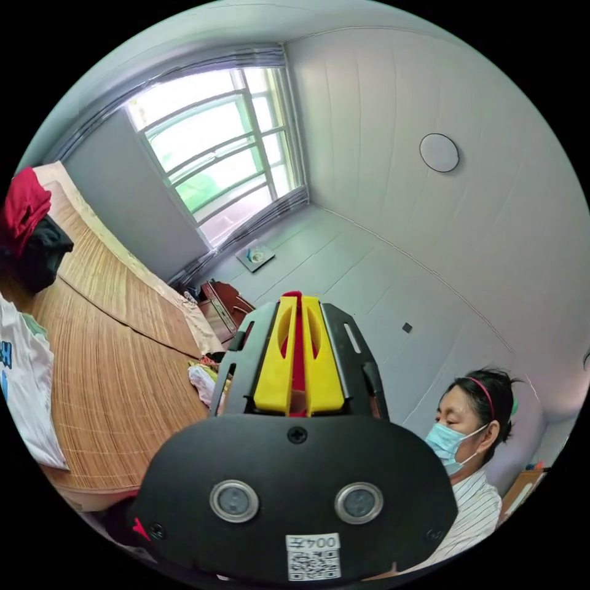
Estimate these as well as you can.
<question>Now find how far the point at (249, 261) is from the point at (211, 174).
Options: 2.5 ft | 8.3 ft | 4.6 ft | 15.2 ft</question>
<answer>4.6 ft</answer>
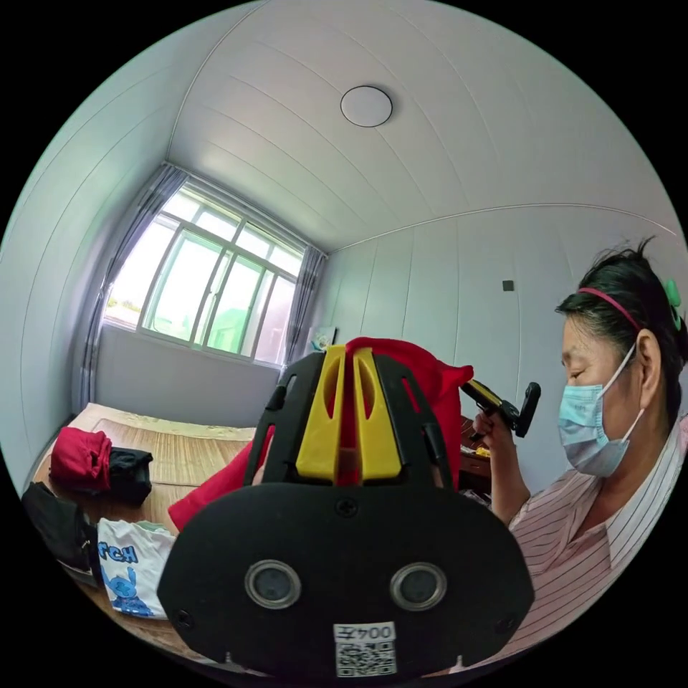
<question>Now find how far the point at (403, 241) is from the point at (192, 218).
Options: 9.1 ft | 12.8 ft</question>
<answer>9.1 ft</answer>
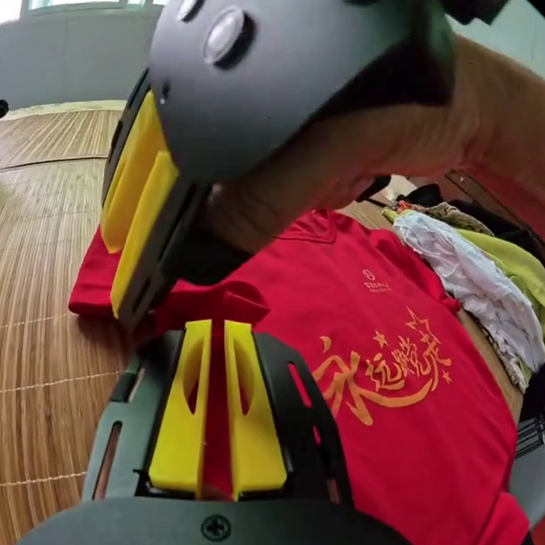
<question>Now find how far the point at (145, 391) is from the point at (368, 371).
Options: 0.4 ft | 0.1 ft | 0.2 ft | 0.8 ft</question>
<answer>0.8 ft</answer>
